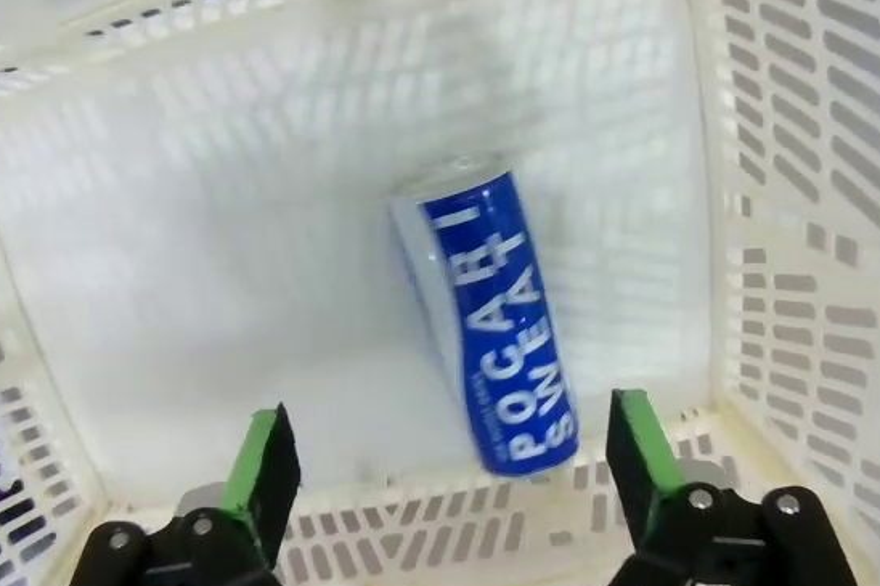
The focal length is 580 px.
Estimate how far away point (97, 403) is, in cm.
27.6
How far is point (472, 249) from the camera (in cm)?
20.1
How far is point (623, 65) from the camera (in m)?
0.233
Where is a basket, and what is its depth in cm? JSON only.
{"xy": [179, 77], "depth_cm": 22.9}
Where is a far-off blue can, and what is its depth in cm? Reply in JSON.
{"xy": [460, 222], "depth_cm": 19.9}
